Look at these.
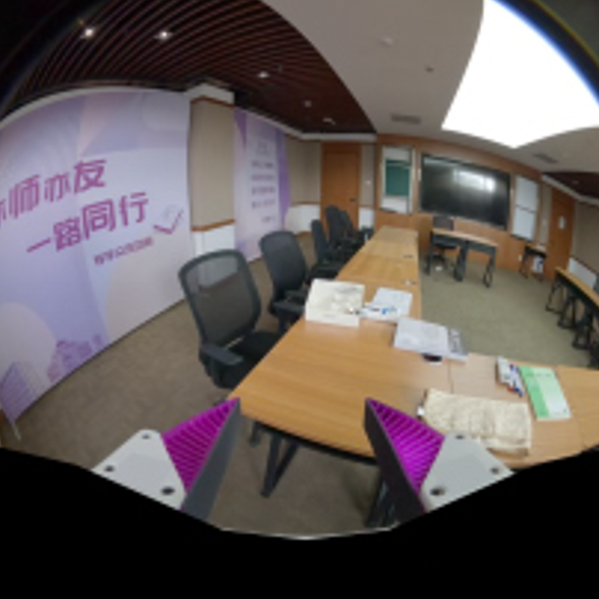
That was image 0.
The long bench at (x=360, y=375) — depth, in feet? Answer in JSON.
{"answer_ft": 2.4}

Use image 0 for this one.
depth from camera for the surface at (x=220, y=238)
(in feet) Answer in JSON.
{"answer_ft": 10.3}

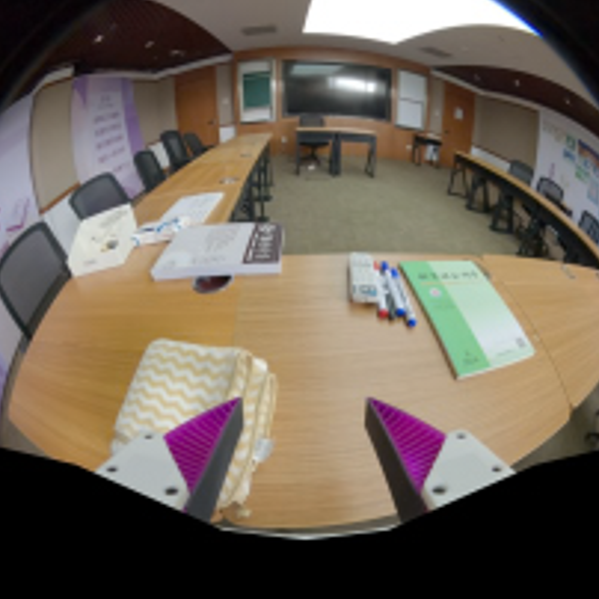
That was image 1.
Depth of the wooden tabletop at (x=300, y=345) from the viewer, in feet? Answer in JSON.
{"answer_ft": 1.2}

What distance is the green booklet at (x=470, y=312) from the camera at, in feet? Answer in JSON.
{"answer_ft": 1.3}

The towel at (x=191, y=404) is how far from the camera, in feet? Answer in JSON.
{"answer_ft": 0.8}

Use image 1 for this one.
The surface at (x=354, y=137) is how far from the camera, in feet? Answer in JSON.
{"answer_ft": 10.5}

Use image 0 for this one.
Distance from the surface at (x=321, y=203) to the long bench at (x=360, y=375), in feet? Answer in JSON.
{"answer_ft": 19.2}

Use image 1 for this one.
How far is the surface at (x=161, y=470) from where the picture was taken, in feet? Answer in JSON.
{"answer_ft": 0.2}

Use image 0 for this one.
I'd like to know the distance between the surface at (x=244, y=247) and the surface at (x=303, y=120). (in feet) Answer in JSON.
{"answer_ft": 8.9}

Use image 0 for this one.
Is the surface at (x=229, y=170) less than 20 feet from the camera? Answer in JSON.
{"answer": true}

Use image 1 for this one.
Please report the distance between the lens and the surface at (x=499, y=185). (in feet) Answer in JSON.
{"answer_ft": 7.0}

